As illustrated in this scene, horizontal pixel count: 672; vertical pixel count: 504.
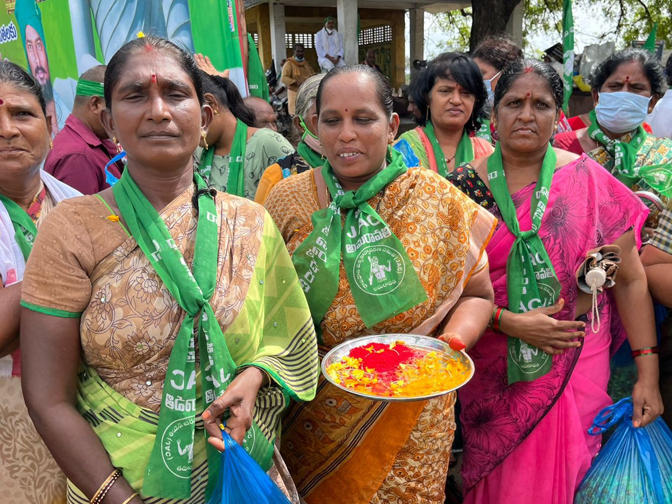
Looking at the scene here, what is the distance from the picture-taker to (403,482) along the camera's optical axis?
2.26 meters

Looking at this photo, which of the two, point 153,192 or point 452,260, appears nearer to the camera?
point 153,192

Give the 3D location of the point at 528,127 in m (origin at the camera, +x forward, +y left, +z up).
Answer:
(2.54, -0.76, 0.49)

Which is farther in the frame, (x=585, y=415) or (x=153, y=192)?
(x=585, y=415)

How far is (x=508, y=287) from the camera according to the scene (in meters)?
2.53

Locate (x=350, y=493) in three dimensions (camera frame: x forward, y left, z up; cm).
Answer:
(224, -5, -84)

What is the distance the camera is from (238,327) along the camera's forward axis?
1.79 metres

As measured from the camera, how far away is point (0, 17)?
7.76 metres

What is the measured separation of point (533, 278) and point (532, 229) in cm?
19

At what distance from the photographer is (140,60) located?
177 centimetres

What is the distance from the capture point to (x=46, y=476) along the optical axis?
2.04 meters

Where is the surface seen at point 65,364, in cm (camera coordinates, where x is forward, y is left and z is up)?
(167, 68, -28)

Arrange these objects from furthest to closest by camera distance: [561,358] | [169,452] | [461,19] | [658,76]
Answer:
[461,19] → [658,76] → [561,358] → [169,452]

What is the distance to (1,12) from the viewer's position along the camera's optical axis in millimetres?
7705

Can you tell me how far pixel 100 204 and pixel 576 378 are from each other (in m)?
1.94

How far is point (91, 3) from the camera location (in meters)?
6.10

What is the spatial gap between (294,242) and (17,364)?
3.13 feet

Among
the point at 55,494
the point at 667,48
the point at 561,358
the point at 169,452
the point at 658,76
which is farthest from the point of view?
the point at 667,48

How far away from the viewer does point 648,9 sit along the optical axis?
58.5 ft

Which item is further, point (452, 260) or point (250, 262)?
point (452, 260)

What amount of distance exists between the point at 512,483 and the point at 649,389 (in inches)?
26.2

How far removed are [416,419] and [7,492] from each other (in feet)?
4.33

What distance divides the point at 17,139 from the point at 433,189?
1389mm
